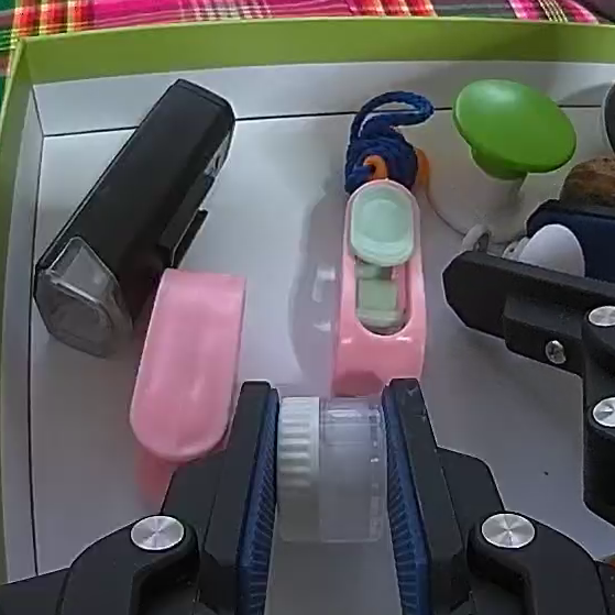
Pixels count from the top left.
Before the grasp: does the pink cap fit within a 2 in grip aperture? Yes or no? yes
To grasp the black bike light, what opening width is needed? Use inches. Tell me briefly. 1.0 in
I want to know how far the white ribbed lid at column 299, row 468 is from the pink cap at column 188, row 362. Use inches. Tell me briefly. Roughly 1.1 in in a straight line.
